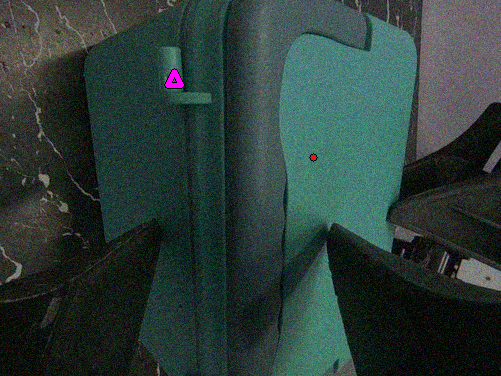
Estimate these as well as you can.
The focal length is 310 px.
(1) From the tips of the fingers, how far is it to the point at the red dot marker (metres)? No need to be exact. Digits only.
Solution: 0.05
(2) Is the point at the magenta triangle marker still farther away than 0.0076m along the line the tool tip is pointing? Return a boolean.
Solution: true
